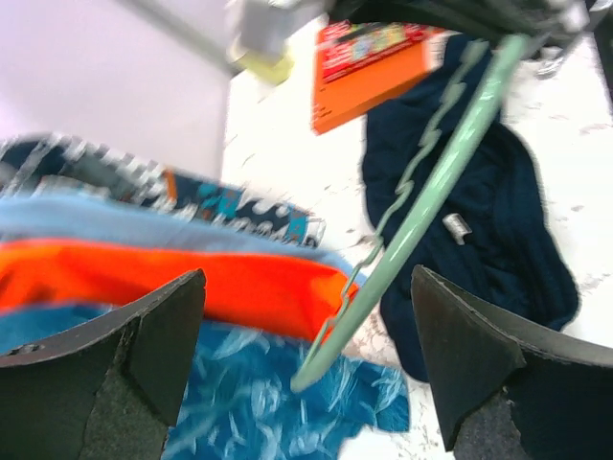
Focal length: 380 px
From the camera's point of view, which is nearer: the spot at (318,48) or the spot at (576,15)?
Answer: the spot at (576,15)
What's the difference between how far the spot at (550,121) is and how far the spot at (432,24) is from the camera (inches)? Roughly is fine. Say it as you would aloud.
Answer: nine inches
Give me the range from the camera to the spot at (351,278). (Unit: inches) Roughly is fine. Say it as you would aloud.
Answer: eighteen inches
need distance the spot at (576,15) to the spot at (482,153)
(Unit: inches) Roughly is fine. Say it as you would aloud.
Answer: ten inches
